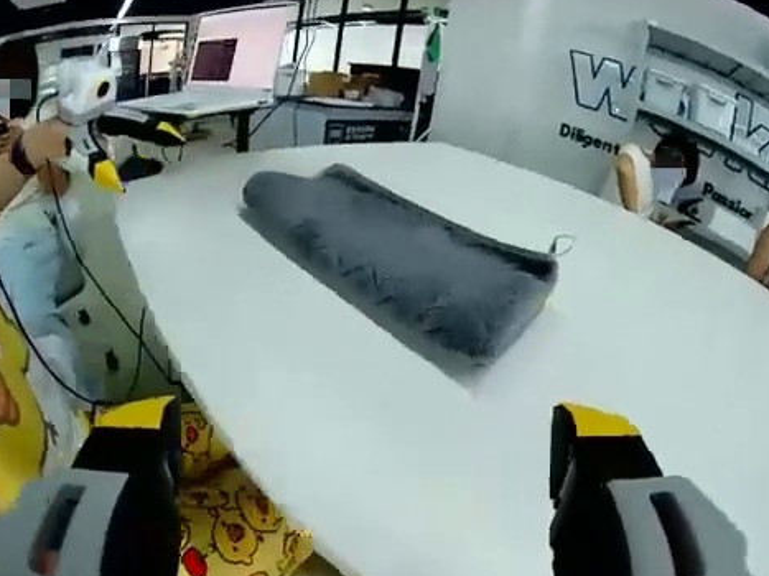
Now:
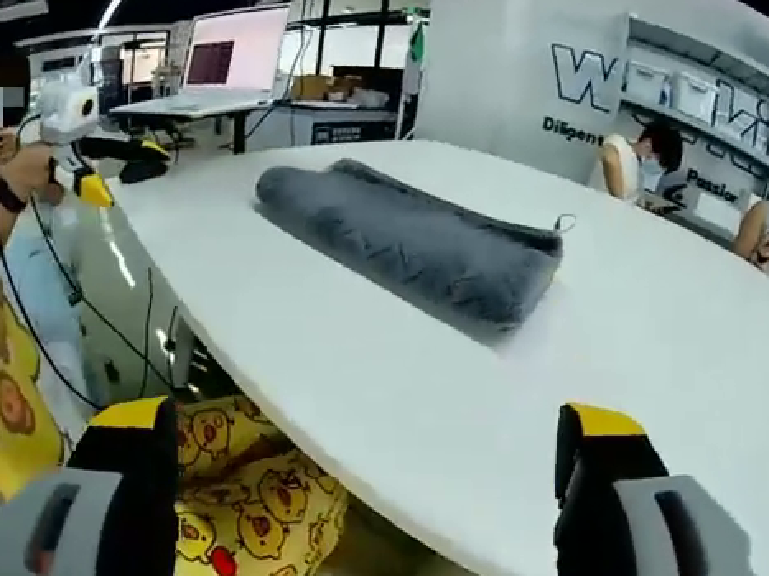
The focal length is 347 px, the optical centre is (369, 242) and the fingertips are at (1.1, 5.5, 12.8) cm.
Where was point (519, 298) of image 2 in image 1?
[496, 332]
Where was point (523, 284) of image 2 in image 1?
[504, 315]
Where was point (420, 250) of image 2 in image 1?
[394, 272]
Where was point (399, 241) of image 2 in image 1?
[373, 260]
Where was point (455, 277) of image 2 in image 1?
[426, 305]
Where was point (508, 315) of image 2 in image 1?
[481, 350]
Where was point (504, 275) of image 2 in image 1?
[478, 305]
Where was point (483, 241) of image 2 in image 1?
[468, 262]
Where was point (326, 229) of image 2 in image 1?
[304, 242]
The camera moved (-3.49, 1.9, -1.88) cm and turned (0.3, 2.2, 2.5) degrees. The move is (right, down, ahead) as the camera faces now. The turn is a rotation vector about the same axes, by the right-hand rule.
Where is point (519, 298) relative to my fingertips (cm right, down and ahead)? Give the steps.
Same point in image 1: (496, 332)
Lens distortion: too large to triangulate
Depth by eye ≈ 26.5 cm
Right of the camera ≈ 12.4 cm
Down from the camera ≈ 4.7 cm
From the fingertips = (right, down, depth) - fingertips = (12.4, 4.7, 26.5) - (1.1, 5.5, 12.8) = (11.3, -0.8, 13.7) cm
Would closing now pinch that exact spot? no
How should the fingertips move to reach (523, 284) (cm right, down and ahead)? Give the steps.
Same point in image 1: (504, 315)
Lens distortion: too large to triangulate
Depth by eye ≈ 27.7 cm
Right of the camera ≈ 13.3 cm
Down from the camera ≈ 3.7 cm
From the fingertips = (right, down, depth) - fingertips = (13.3, 3.7, 27.7) - (1.1, 5.5, 12.8) = (12.2, -1.8, 14.9) cm
Would closing now pinch that exact spot? no
